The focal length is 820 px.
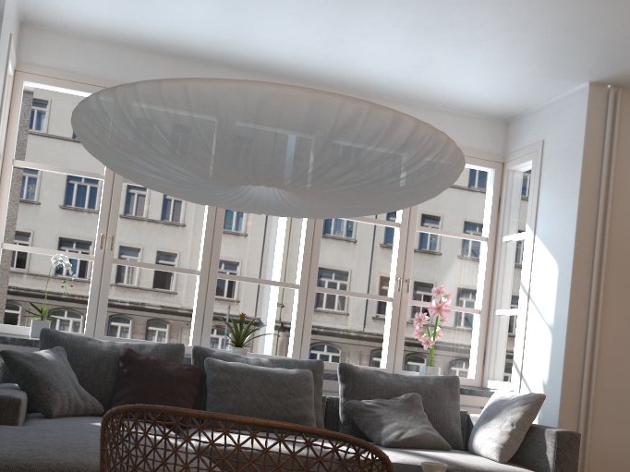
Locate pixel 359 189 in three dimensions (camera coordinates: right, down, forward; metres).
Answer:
(0.15, -0.16, 2.88)

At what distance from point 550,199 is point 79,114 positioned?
3.57 m

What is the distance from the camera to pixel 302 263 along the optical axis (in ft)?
18.3

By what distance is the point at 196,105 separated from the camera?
97.8 inches

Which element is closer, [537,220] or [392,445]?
[392,445]

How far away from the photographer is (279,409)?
4.52 metres

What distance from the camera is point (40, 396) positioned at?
3.90 metres

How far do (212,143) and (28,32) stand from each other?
3179 millimetres

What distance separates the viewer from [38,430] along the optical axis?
10.8 ft

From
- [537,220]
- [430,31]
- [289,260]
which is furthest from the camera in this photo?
[289,260]

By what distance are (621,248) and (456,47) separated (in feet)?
5.33

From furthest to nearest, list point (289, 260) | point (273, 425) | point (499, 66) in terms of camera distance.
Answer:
point (289, 260), point (499, 66), point (273, 425)

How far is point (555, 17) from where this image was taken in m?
4.47

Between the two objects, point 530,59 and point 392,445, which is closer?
point 392,445

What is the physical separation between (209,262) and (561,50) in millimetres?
2487

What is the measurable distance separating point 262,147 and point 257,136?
56 mm

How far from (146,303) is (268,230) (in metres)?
10.4

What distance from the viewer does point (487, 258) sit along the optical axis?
19.7 ft

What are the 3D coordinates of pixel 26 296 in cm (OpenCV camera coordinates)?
(-2132, 439, 5918)

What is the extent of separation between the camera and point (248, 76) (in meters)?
5.64

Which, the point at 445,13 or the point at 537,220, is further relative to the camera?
the point at 537,220

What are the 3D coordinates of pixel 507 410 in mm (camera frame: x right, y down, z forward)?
(1081, 981, 4578)

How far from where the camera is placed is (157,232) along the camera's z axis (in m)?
60.0
